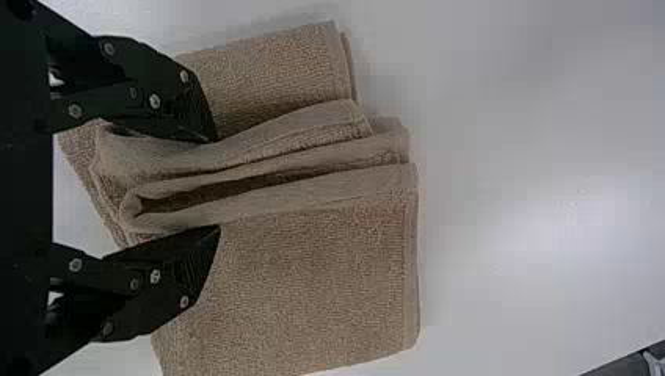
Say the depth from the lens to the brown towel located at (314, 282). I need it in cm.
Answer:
22.7 cm
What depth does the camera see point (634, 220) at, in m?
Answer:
0.282 m
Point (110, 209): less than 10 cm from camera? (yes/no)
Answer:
No
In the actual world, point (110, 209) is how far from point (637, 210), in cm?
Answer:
39.2 cm
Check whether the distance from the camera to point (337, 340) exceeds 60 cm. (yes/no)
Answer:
No
